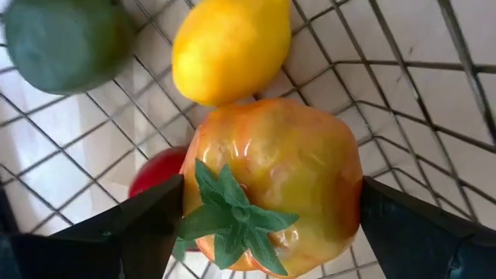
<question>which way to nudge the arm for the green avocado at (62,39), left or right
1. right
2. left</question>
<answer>2.</answer>
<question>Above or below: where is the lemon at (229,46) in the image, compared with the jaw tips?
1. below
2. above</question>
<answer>2.</answer>
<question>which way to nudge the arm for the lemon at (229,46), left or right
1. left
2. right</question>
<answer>1.</answer>
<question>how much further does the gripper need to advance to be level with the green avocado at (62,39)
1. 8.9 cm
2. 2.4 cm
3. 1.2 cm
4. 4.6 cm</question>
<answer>4.</answer>
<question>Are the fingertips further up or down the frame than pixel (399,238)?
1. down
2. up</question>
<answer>2.</answer>
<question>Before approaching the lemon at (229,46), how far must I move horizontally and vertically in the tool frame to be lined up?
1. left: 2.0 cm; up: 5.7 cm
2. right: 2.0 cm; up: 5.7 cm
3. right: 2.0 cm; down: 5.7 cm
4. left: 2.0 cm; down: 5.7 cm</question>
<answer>1.</answer>
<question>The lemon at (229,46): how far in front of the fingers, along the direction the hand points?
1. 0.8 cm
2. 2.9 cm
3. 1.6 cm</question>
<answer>2.</answer>
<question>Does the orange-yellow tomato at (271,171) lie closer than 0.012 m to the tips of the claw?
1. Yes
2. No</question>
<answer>2.</answer>
